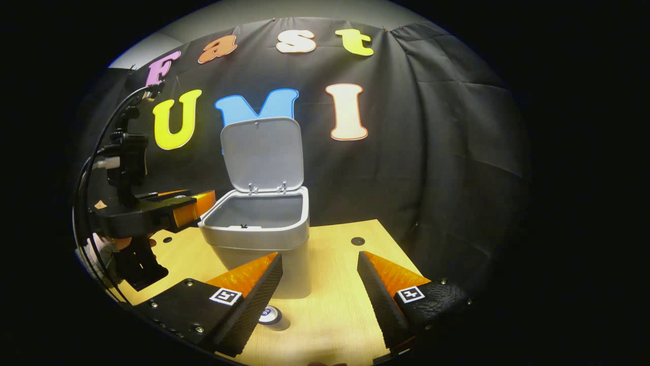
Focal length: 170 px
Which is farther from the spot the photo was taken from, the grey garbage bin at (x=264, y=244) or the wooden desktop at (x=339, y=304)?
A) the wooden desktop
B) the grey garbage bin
A
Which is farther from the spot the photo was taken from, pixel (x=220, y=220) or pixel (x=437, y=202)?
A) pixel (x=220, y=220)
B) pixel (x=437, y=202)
B
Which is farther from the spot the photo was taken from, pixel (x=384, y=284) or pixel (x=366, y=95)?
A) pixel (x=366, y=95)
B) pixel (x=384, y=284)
A
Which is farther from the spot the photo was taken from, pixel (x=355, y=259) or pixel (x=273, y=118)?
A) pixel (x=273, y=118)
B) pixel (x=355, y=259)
B
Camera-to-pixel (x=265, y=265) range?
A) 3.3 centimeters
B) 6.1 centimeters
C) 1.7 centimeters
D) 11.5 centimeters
D
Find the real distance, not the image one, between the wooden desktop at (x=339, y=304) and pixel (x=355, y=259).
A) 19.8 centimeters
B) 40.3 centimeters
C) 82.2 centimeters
A
